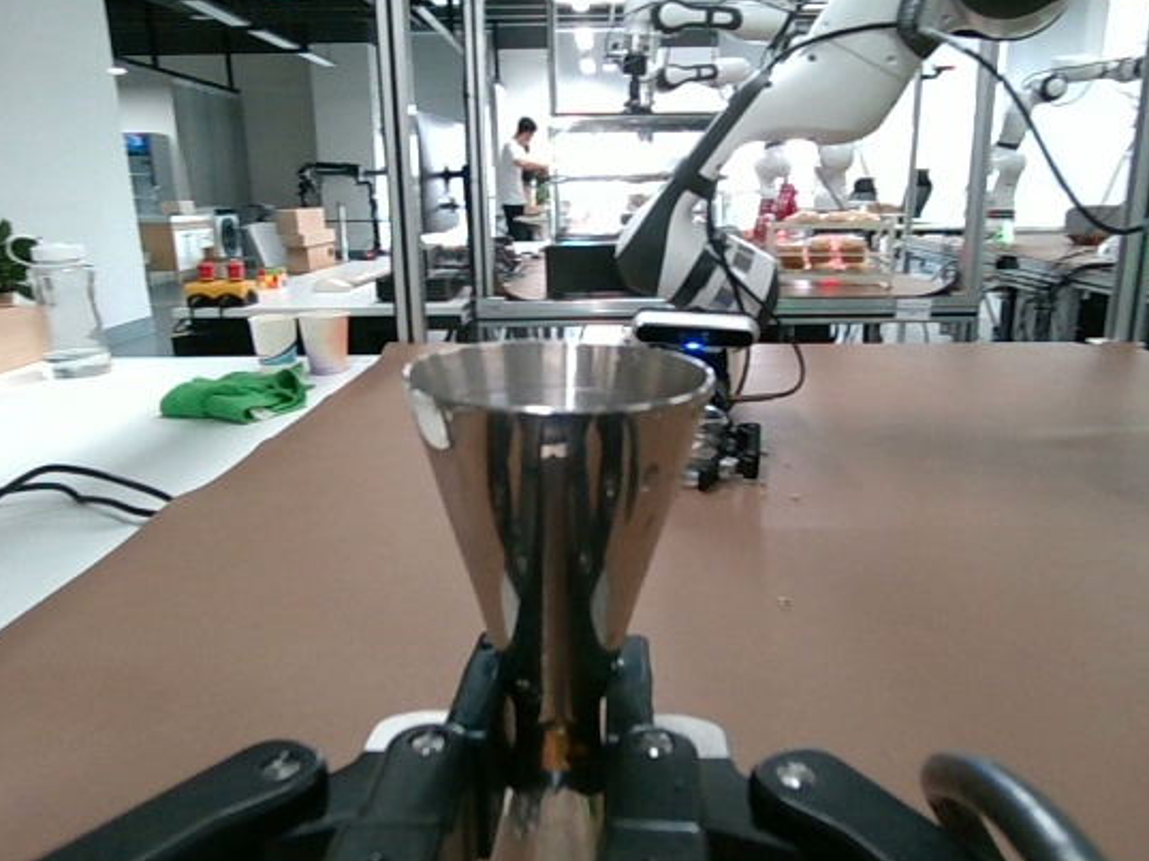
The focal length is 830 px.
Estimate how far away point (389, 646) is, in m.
0.472
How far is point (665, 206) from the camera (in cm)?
80.7
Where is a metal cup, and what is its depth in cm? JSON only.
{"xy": [556, 441], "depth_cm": 10.6}
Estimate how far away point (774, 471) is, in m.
0.757
